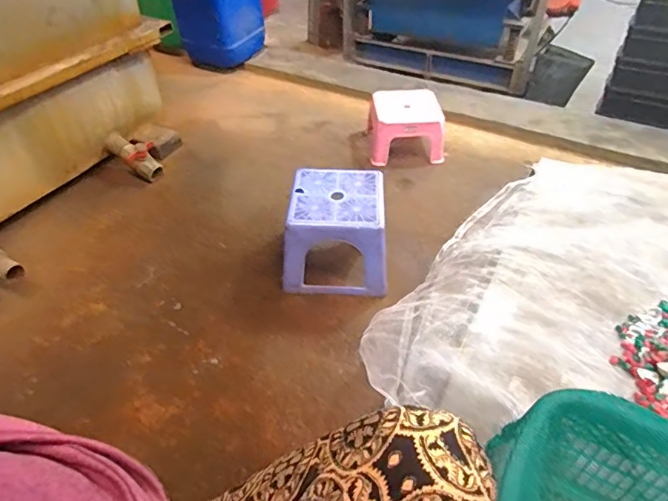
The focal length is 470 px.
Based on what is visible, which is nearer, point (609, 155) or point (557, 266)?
point (557, 266)

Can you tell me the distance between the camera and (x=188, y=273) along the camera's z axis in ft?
3.96

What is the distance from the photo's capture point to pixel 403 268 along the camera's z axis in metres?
1.24

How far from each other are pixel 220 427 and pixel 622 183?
1160 millimetres

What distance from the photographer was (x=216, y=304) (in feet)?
3.68

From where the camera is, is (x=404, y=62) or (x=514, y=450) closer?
(x=514, y=450)

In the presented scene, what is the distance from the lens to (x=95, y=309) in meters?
1.13

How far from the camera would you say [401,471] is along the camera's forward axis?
0.31m

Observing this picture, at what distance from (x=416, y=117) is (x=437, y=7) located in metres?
0.97

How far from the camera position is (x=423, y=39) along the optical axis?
2264mm

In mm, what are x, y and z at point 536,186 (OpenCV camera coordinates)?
(528, -167, 1237)

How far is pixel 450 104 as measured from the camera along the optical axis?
6.241ft

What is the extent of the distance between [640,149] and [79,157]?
1821 millimetres

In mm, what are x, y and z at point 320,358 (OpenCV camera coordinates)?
(-29, 234, 1027)

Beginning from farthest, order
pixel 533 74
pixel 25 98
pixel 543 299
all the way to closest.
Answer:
pixel 533 74 > pixel 25 98 > pixel 543 299

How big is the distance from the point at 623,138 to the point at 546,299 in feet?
3.41

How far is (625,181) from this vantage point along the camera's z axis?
1260 mm

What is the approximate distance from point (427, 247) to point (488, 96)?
100.6cm

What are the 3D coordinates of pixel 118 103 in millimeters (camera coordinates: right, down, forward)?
(-665, -455, 1465)

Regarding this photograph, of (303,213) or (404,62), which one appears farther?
(404,62)

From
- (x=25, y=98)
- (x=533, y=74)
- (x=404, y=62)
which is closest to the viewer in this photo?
(x=25, y=98)

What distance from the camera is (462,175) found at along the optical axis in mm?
1543

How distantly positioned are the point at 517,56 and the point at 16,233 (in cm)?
199.1
